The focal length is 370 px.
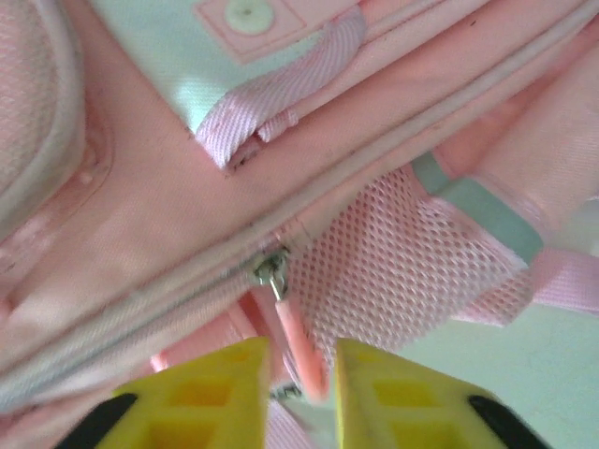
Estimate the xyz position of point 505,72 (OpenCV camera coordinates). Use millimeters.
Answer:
(66, -49, 116)

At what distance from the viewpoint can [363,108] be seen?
108mm

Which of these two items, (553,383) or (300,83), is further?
(553,383)

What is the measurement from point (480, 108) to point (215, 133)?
83 millimetres

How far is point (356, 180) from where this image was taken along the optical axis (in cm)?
10.6

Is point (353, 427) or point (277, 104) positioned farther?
point (277, 104)

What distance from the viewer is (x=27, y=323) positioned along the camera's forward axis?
0.293 ft

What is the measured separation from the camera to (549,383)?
177mm

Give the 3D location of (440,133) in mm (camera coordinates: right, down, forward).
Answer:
(44, -28, 112)

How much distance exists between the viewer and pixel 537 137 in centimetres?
11.9

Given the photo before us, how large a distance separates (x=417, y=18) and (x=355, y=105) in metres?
0.033

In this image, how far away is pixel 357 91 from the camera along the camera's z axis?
109mm

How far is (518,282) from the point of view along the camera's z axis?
142mm

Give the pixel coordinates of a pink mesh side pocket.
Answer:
(393, 263)

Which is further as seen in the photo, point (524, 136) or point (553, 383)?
point (553, 383)

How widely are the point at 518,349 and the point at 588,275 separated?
0.155ft

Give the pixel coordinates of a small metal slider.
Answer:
(272,269)

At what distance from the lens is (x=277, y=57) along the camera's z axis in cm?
10.2
